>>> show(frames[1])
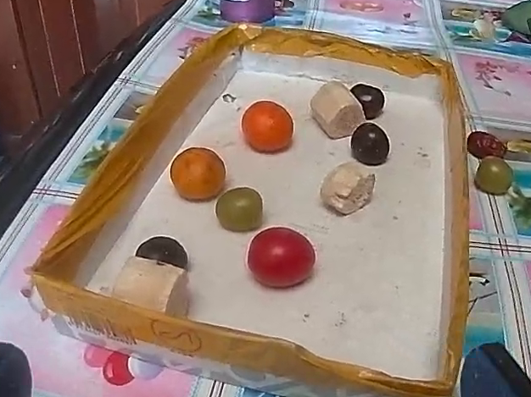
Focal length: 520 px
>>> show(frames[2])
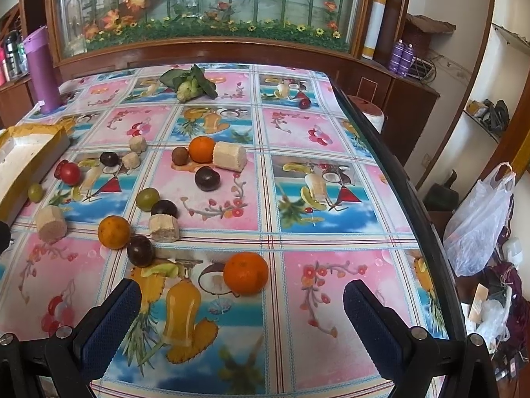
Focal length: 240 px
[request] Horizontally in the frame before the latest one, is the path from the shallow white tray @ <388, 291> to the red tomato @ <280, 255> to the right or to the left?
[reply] left
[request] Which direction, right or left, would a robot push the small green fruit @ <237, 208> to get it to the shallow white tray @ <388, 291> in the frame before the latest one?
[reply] right
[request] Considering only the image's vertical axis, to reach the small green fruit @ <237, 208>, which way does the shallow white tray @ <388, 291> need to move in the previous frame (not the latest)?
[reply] up
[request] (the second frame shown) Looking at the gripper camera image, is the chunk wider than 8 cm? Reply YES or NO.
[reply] NO
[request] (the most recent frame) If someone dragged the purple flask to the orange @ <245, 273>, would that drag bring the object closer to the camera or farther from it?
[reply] closer
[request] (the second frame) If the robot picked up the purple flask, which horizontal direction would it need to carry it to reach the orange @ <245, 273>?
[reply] left
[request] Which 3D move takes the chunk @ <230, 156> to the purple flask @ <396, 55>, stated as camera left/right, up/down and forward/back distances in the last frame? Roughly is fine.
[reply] right by 89 cm / up by 81 cm / forward by 66 cm
